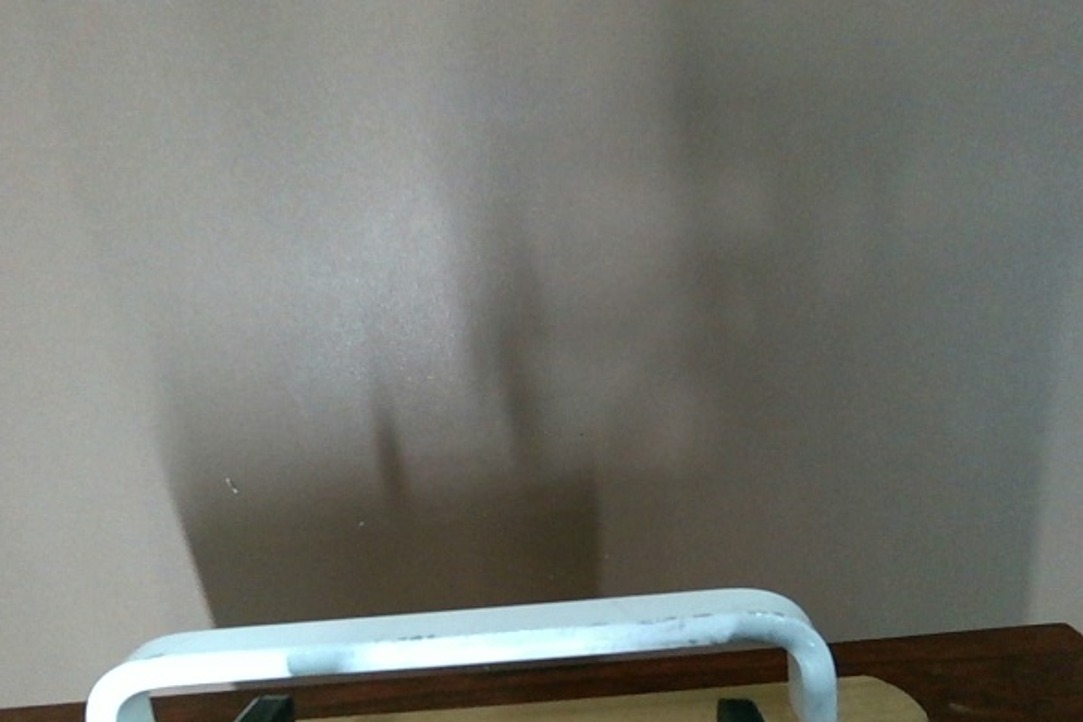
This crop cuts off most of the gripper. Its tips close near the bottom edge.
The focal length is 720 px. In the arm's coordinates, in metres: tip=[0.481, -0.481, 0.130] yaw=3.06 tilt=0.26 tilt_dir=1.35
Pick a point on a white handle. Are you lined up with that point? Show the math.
White handle: at (455, 647)
Going straight down, the gripper lands at: (505, 718)
Gap right in the picture ≈ -0.008 m
Gap up in the picture ≈ 0.024 m
Picture right, in the arm's axes = (cos(yaw), sin(yaw)) = (cos(3.06), sin(3.06)) = (-0.997, 0.082)
Picture up, in the arm's axes = (-sin(yaw), cos(yaw)) = (-0.082, -0.997)
Move = gap right × picture right + gap up × picture up = -0.008 × (-0.997, 0.082) + 0.024 × (-0.082, -0.997) = (0.006, -0.025) m
New position = tip + move = (0.481, -0.481) + (0.006, -0.025) = (0.487, -0.506) m
Distance to move = √(0.006² + (-0.025)²) = 0.026 m
Lined up (within 0.02 m)? 0.026 ≥ 0.02, so no
